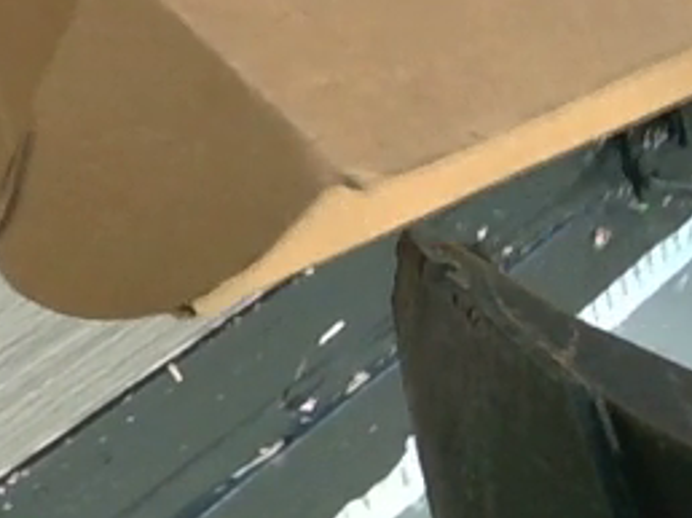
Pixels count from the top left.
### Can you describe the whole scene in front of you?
A brown cardboard piece with a folded edge and a rounded flap fills the upper part of the view. Below it is a dark grey surface scattered with small pale flecks, with a pale grey, streaked surface at the left. A dark, worn-looking finger, probably your gripper's, reaches in from the lower right.

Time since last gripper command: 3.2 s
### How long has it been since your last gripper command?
It has been 3.2 seconds since the last gripper command.

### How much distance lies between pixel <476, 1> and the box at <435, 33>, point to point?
1.1 centimeters

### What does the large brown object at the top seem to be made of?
It seems to be made of cardboard.

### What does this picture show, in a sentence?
It shows a close-up of folded brown cardboard above a dark, debris-flecked surface, with a dark gripper finger close to the cardboard's lower edge.

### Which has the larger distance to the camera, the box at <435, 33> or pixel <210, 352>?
Pixel <210, 352>

